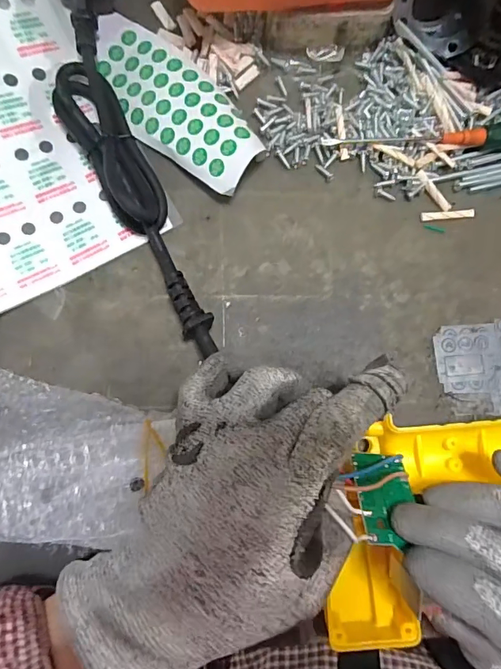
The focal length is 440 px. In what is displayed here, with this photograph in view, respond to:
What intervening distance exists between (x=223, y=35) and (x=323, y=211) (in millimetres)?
131

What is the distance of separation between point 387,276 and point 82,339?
0.19 meters

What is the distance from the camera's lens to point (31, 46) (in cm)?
26.9

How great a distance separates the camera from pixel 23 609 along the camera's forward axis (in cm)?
18.6

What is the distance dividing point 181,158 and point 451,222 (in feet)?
0.58

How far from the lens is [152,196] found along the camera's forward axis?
0.26m

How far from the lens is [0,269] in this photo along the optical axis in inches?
9.90

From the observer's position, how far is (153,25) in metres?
0.29

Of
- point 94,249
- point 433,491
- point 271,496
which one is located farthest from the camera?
point 94,249

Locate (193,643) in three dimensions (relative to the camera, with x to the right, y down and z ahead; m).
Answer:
(-0.023, 0.124, 0.171)

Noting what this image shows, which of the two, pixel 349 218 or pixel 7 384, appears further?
pixel 349 218

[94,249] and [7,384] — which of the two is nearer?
[7,384]

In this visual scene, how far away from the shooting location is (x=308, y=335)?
10.56 inches

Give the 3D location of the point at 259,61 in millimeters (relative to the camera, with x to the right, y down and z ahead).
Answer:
(6, -177, 290)

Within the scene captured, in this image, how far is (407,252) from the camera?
0.28 m

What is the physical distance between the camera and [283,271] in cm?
27.3

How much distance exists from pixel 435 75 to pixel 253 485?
27.5cm

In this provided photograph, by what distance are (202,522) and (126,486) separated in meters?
0.07

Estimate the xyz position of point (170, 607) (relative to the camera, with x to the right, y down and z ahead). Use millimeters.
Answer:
(-32, 109, 171)

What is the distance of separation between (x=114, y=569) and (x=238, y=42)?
0.31 meters

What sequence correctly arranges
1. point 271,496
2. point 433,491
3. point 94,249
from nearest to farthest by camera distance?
point 271,496 → point 433,491 → point 94,249

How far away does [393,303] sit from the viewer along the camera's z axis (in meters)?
0.28
